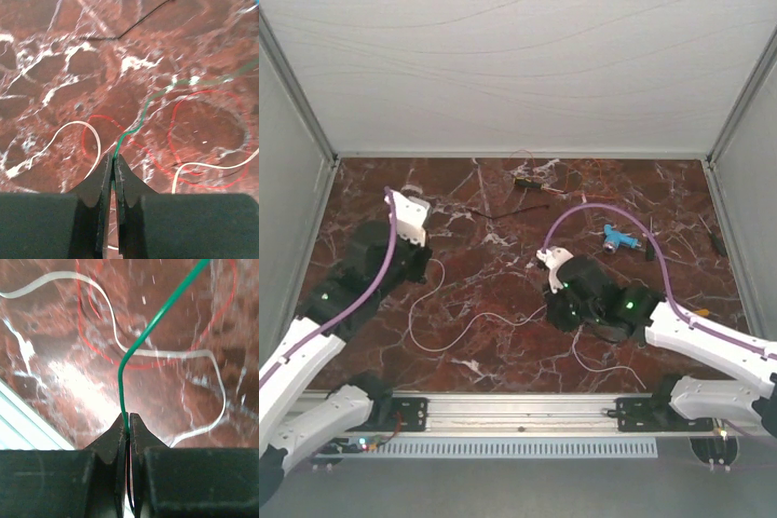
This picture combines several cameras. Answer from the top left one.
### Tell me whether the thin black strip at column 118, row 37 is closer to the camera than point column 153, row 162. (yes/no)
No

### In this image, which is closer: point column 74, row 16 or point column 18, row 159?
Pretty sure it's point column 18, row 159.

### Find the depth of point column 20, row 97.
40.3 centimetres or so.

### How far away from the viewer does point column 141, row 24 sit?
Point column 141, row 24 sits about 45.0 centimetres away.

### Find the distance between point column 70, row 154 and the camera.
It's about 38.0 centimetres away.

